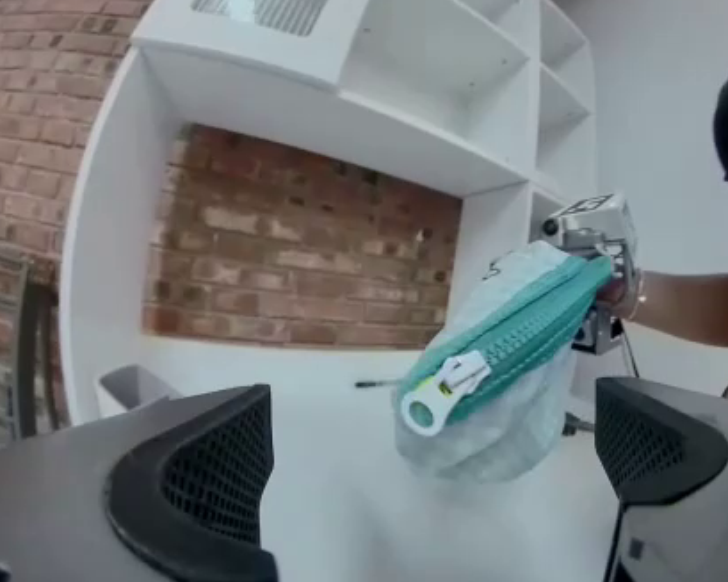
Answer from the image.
Question: Please tell me the depth of pixel (x=319, y=171) as seen from the camera. Report lengths in inches.
Answer: approx. 24.8 in

Question: Estimate the distance between the camera and pixel (x=477, y=282). Report lengths in inches.
Answer: approx. 23.0 in

Question: How far is pixel (x=422, y=346) from me, looking through this camera? Report lengths in inches.
Answer: approx. 31.2 in

Question: What's the depth to pixel (x=622, y=388)? Report lengths in inches.
Answer: approx. 2.9 in

Question: From the camera's point of view, how much farther is pixel (x=680, y=203) than pixel (x=572, y=214)? Report lengths in inches.
Answer: approx. 7.9 in

